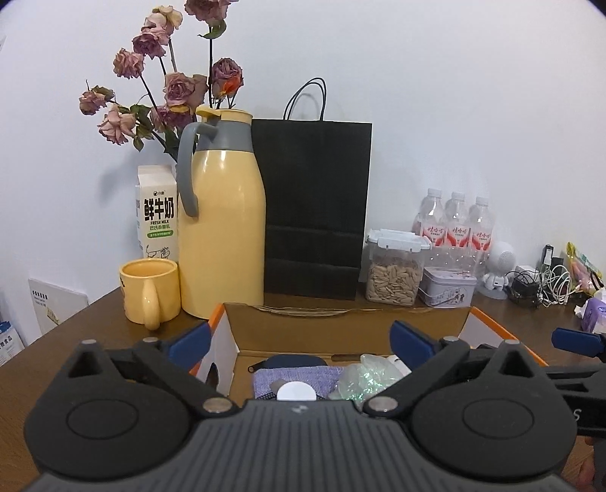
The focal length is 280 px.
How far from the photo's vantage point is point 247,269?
1.358 ft

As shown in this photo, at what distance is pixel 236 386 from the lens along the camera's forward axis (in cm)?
26.9

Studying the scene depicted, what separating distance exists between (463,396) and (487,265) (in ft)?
2.129

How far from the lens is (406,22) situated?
1.548 feet

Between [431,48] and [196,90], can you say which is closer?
[196,90]

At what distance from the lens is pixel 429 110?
530 millimetres

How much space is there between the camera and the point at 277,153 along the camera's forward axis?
492mm

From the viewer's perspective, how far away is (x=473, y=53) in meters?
0.472

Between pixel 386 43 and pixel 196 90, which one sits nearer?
pixel 196 90

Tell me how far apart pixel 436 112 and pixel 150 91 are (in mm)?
694

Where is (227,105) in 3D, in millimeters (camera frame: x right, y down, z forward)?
(-128, -255, 431)

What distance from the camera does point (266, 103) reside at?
558 mm

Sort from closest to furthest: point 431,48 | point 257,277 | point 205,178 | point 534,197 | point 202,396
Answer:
point 202,396, point 205,178, point 257,277, point 431,48, point 534,197

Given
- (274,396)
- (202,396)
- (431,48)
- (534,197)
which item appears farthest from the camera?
(534,197)

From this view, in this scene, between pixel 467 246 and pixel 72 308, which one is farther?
pixel 72 308

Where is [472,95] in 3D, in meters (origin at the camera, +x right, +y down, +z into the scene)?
(0.407, -0.375, 0.506)

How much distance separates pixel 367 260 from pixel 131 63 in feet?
1.997

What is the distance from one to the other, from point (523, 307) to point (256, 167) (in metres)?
0.641

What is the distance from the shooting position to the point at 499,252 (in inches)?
21.09

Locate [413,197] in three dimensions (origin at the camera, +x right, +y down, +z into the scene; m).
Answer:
(0.246, -0.122, 0.583)

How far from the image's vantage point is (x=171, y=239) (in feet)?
1.604

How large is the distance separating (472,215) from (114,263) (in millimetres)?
944

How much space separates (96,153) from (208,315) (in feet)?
2.039
